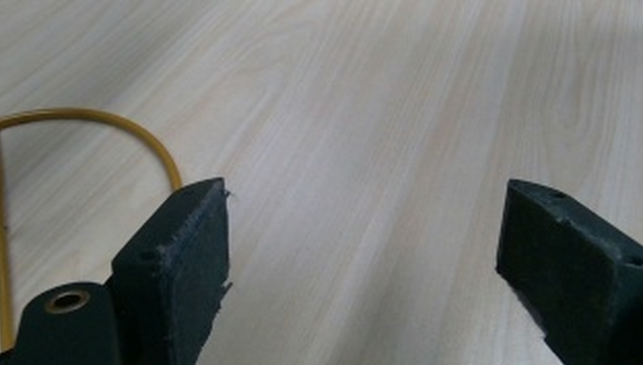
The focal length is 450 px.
Query: What's the distance from my viewpoint to the spot at column 334, row 304? Roughly is fine.
Result: 175 mm.
Query: Is the spot at column 417, row 184 nearer to the camera than the spot at column 415, row 349, or the other way round?
Result: The spot at column 415, row 349.
Query: Tell me if the spot at column 19, row 293 is nearer to the camera than 100 mm.
Result: No.
Query: Measure the spot at column 518, row 85 to the spot at column 334, row 304, straight line. Roughly is fine.
Result: 166 mm.
Query: does the spot at column 518, row 85 exceed 440 mm in distance from the camera
Result: No.
